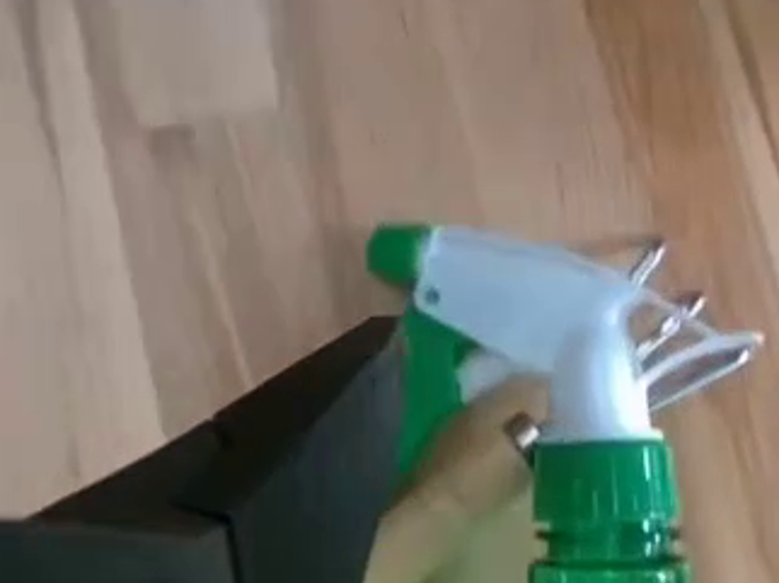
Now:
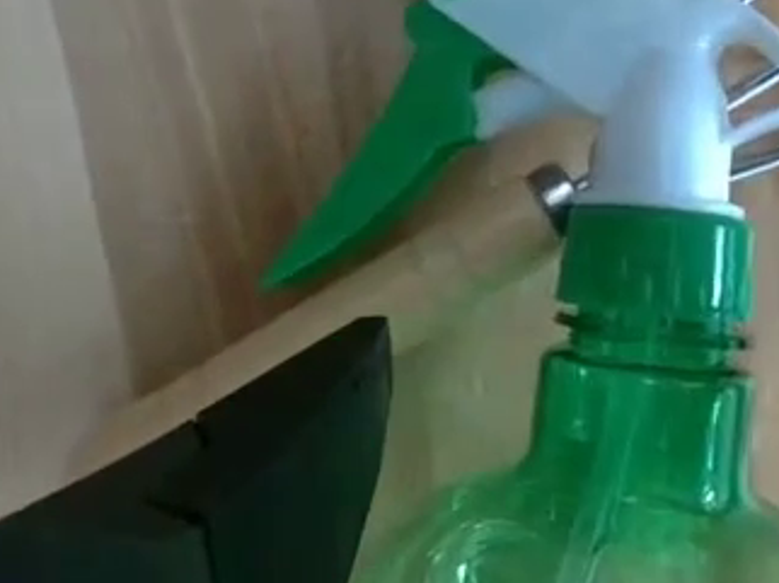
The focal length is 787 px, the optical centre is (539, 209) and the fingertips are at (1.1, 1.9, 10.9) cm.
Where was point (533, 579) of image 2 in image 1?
out of view
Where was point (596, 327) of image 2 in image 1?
[566, 538]
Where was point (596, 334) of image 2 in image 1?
[568, 544]
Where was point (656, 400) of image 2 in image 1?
out of view
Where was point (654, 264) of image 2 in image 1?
[600, 482]
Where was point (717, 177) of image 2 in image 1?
[638, 411]
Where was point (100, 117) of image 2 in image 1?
[179, 420]
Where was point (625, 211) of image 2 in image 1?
[575, 446]
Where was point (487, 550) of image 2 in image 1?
out of view
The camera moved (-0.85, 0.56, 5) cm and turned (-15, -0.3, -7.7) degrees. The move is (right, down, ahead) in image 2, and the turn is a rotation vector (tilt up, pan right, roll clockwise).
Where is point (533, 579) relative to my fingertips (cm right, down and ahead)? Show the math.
Same point in image 1: out of view, so can't triangulate
Depth ≈ 11.4 cm
Right of the camera = (x - centre x) × depth / focal length = (533 - 539) × 11.4 / 787 = -0.1 cm
Down from the camera = (y - centre y) × depth / focal length = (579 - 209) × 11.4 / 787 = 5.4 cm
Offset = (right, down, depth) - fingertips = (-0.1, 5.4, 11.4) - (1.1, 1.9, 10.9) = (-1.2, 3.5, 0.5) cm
Would closing now pinch that exact spot? no
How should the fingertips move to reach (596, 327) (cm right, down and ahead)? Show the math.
Same point in image 1: (566, 538)
Lens distortion: small
Without the rotation = (566, 538) rotated by (15, 0.3, 7.7) degrees = (540, 317)
Disparity in x = 540 - 596 = -56 px
Pixels from centre = 540 - 539 = 1 px
Depth = (focal length × move right - pixels from centre × move ahead) / disparity = (787 × (-0.85) - 1 × 5) / (-56) = (-668.95 - 5) / (-56) = -673.95 / (-56) = 12.0 cm
Right of the camera = (x - centre x) × depth / focal length = (596 - 539) × 12.0 / 787 = 0.9 cm
Down from the camera = (y - centre y) × depth / focal length = (327 - 209) × 12.0 / 787 = 1.8 cm
Offset = (right, down, depth) - fingertips = (0.9, 1.8, 12.0) - (1.1, 1.9, 10.9) = (-0.2, -0.1, 1.1) cm
Would closing now pinch that exact spot? maybe
